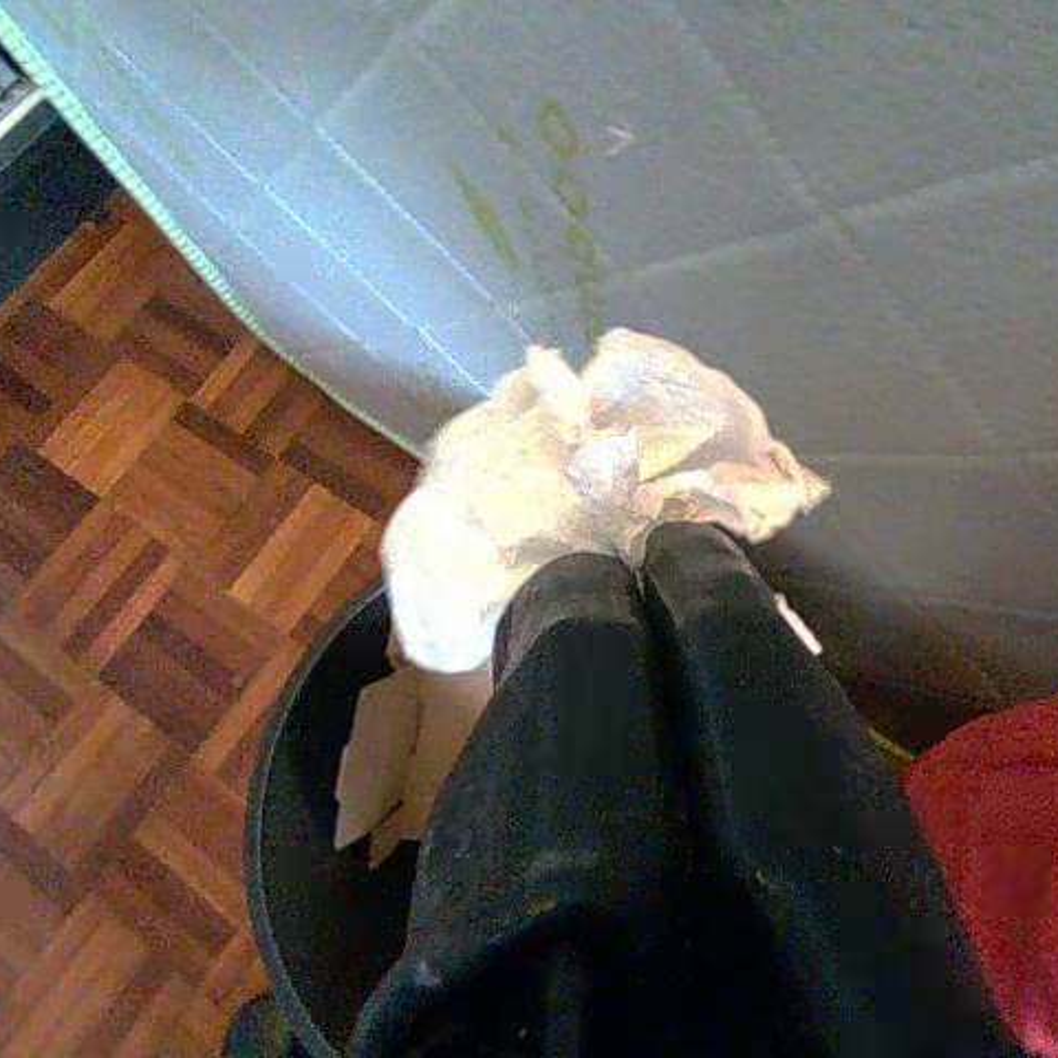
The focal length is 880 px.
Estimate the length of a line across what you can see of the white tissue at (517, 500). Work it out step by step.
True size ≈ 5.5 cm
Endpoints: (383, 560), (748, 398)
Size in the image = √((748 − 383)² + (560 − 398)²) = 399 px
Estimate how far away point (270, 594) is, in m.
0.766
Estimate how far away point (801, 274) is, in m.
0.234
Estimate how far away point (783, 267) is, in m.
0.235
